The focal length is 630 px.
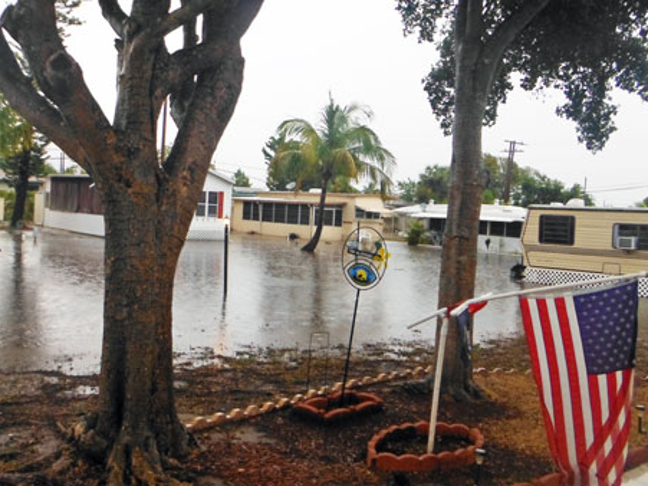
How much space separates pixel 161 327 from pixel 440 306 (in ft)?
10.4

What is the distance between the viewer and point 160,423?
4.54m

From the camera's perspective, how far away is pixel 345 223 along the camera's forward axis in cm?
3898

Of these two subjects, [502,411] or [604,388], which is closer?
[604,388]

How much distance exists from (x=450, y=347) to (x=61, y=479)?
3.76m

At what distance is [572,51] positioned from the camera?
26.5ft

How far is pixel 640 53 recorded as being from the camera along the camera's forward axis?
323 inches

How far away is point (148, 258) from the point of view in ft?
14.5

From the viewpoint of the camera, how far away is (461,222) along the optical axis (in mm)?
6409

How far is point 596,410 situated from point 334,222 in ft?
115

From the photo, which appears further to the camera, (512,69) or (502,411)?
(512,69)

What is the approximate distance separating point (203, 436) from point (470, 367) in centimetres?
287

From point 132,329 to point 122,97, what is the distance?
5.32ft

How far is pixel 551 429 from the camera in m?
4.00

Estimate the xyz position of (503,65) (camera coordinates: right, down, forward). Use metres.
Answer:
(2.63, -2.60, 9.06)

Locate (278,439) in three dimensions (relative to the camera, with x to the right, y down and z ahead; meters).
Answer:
(-0.37, 1.60, 5.14)

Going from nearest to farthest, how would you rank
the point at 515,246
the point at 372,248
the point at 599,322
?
the point at 599,322 → the point at 372,248 → the point at 515,246

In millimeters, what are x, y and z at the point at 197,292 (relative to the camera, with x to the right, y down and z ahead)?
(-2886, 1136, 14545)

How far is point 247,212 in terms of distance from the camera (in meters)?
43.4

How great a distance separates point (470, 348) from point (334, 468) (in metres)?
2.52

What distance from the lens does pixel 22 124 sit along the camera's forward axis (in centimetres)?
2182

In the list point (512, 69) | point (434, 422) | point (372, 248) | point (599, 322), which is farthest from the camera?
point (512, 69)
